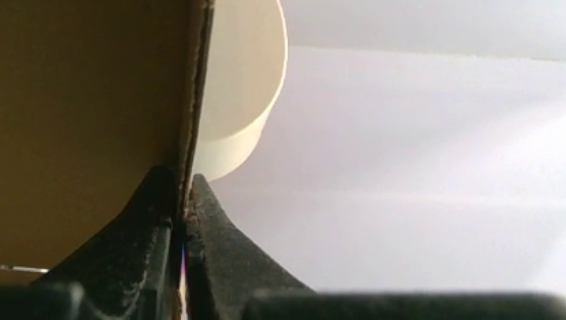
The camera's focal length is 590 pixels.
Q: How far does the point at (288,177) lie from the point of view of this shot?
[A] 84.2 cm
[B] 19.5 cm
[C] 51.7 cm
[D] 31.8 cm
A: A
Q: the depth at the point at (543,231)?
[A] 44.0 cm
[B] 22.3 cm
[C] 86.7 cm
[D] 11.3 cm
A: C
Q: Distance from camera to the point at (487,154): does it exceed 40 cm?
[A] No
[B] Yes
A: B
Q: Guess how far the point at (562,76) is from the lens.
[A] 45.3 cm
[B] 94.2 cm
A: B
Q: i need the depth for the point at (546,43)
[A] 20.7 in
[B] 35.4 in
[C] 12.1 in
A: B
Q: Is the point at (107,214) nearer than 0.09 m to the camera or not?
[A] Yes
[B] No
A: B
